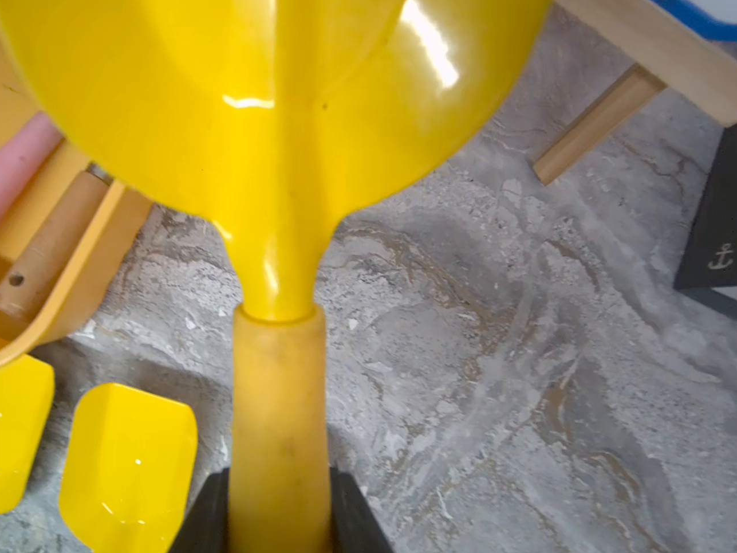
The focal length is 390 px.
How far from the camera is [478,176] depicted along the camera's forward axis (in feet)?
0.84

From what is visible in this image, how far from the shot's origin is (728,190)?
268mm

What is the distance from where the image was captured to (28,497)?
18.2 centimetres

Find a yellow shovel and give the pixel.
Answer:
(272, 83)

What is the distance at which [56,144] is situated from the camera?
0.20m

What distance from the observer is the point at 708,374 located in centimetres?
27.2

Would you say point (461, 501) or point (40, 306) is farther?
point (461, 501)

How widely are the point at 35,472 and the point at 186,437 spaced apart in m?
0.10

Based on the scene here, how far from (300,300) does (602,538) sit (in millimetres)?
262

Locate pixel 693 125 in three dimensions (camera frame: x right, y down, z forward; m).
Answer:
(0.192, -0.086, 0.286)

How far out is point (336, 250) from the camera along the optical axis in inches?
9.15

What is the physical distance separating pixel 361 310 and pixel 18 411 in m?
0.20

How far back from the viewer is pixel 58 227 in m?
0.17

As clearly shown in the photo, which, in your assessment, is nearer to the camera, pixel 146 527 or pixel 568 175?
pixel 146 527

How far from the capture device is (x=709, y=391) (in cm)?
27.1

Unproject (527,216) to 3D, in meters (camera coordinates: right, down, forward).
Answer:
(0.091, -0.034, 0.259)

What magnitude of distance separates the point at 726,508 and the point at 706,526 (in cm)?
1.5

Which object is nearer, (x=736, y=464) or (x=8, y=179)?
(x=8, y=179)
